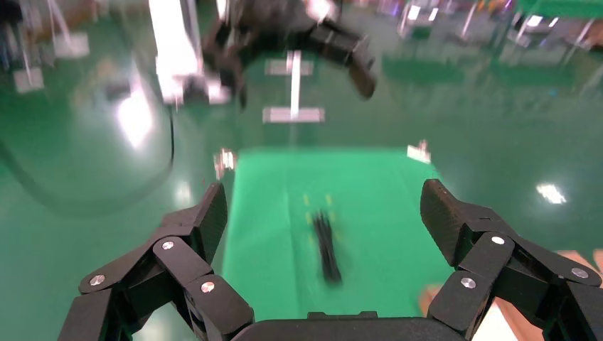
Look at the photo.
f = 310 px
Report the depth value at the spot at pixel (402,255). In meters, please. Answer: The camera is 0.650 meters from the spot at pixel (402,255).
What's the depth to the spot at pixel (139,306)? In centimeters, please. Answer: The depth is 9.4 centimeters.
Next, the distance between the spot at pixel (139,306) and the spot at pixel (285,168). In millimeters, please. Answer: Roughly 720 millimeters in a straight line.
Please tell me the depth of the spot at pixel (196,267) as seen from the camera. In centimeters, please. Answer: I'd say 9.0 centimeters.
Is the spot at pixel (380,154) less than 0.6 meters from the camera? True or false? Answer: False.
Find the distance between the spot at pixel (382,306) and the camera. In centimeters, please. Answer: It's 56.2 centimeters away.
